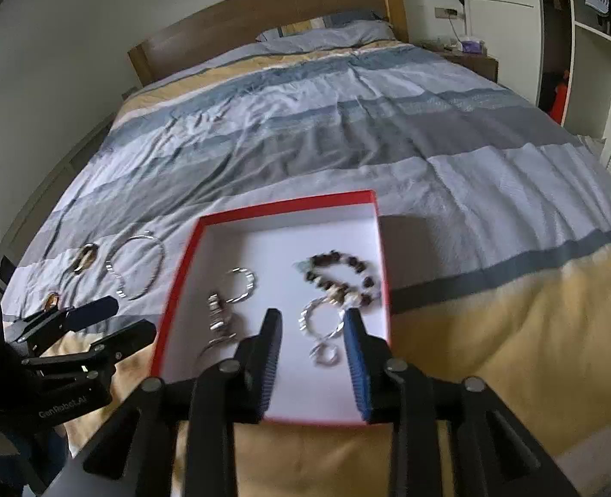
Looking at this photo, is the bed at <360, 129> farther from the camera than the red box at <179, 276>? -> yes
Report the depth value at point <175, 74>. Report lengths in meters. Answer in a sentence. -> The depth of point <175, 74> is 1.193 m.
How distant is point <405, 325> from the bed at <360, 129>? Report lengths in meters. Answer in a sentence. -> As the crow flies, the bed at <360, 129> to point <405, 325> is 0.327 m.
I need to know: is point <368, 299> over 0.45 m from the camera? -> no
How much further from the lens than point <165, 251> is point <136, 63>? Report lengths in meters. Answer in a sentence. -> The additional distance from the camera to point <136, 63>, beyond point <165, 251>, is 0.901 m.
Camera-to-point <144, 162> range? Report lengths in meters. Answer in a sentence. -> Relative to the camera, point <144, 162> sits at a depth of 0.586 m.
